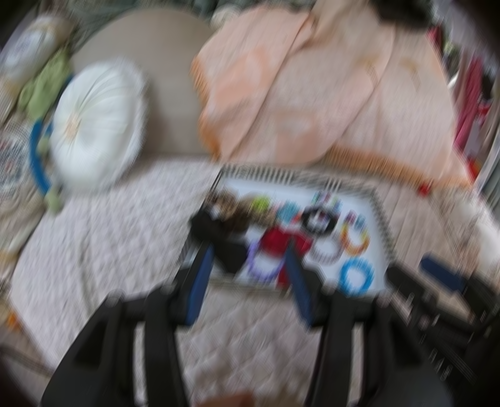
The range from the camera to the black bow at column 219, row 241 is 25 cm.
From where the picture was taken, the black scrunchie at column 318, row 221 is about 34 cm away.
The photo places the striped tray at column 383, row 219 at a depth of 29 cm.
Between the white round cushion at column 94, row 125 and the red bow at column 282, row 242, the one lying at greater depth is the white round cushion.
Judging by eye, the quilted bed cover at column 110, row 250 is 29 cm from the camera.
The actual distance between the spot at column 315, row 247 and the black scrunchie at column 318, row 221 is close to 6 cm.
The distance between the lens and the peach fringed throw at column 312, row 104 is 35 cm.
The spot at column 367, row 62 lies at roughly 29 cm from the camera.
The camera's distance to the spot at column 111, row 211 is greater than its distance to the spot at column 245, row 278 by 9 cm.
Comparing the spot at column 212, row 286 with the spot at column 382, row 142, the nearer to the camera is the spot at column 212, row 286.
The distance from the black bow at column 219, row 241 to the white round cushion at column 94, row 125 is 41 cm.
